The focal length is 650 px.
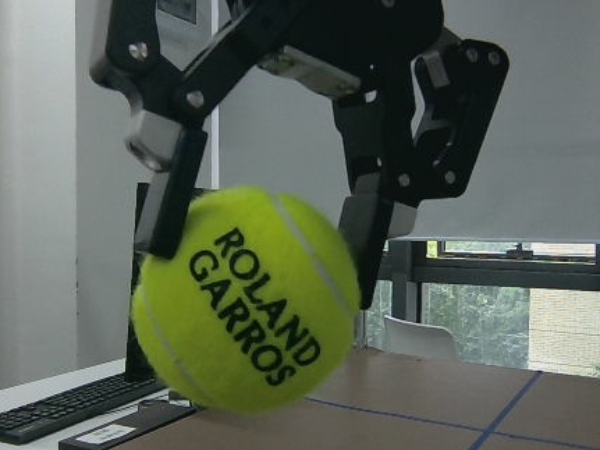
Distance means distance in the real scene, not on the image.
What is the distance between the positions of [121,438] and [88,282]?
5.124 feet

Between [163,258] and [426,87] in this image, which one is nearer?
[163,258]

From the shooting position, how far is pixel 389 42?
0.21 metres

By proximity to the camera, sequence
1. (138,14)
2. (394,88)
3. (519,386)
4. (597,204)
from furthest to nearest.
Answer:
1. (597,204)
2. (519,386)
3. (394,88)
4. (138,14)

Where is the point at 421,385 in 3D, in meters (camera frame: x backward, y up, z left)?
(-1.130, -0.283, -0.214)

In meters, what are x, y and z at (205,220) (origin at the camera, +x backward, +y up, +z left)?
(-0.183, 0.001, 0.027)

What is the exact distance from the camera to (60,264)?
241.6 cm

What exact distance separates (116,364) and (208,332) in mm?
1648

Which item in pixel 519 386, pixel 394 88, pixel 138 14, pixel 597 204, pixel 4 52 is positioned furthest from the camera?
pixel 4 52

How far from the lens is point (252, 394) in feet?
0.60

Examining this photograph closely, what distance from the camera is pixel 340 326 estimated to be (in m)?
0.18

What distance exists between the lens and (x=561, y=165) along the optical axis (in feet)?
7.76

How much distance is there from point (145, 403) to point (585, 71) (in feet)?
6.40

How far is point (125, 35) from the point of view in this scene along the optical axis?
178mm

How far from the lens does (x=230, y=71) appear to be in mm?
190

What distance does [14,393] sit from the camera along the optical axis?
1.44 metres

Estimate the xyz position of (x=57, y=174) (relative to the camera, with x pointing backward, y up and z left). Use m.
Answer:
(-2.415, 0.185, 0.894)

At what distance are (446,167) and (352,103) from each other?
0.04 metres

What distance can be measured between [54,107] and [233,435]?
6.182 feet

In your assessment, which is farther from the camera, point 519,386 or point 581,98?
point 581,98

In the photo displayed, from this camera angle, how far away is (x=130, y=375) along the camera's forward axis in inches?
40.66

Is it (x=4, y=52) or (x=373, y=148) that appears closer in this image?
(x=373, y=148)

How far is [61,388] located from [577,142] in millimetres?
1899
